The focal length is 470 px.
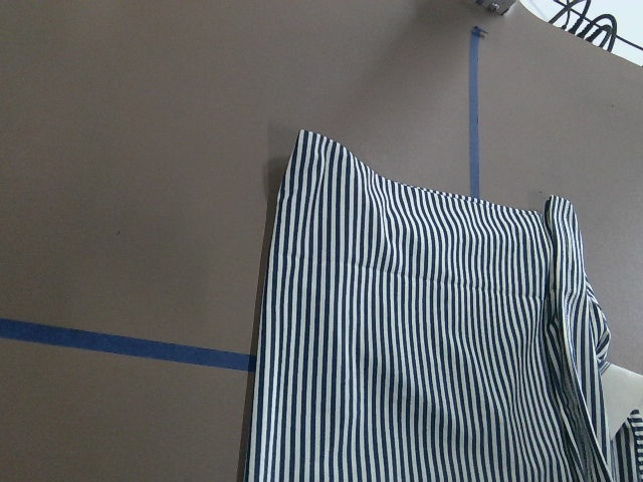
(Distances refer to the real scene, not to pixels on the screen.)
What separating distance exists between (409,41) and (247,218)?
0.235m

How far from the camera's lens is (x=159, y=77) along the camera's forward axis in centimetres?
32.2

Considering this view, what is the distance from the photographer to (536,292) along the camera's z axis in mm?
386

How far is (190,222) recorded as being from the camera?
30.0 centimetres

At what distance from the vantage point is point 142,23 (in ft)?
1.080

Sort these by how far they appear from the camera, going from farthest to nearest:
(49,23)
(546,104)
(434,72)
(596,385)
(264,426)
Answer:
(546,104) > (434,72) > (596,385) > (49,23) > (264,426)

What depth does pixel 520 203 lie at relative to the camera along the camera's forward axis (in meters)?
0.416

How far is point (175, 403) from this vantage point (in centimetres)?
26.7

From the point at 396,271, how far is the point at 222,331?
13.2 cm

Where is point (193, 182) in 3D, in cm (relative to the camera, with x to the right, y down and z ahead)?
(-8.5, -4.1, 30.9)

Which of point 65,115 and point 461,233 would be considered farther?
point 461,233

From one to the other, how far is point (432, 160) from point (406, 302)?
0.129 metres

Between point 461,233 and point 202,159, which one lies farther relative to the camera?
point 461,233

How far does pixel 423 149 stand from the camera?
393mm

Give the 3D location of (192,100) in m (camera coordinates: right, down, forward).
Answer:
(-0.090, -0.100, 0.326)

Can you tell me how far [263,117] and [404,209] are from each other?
0.414ft

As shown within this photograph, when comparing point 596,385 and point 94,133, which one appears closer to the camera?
point 94,133

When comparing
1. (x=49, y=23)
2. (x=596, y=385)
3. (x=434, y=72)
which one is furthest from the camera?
(x=434, y=72)

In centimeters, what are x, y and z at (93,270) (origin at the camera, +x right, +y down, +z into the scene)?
(-13.3, 1.6, 27.2)

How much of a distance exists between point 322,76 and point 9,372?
0.290 metres

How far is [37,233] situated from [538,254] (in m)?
0.367

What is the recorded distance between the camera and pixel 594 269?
1.401 ft

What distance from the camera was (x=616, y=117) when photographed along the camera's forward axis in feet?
1.664
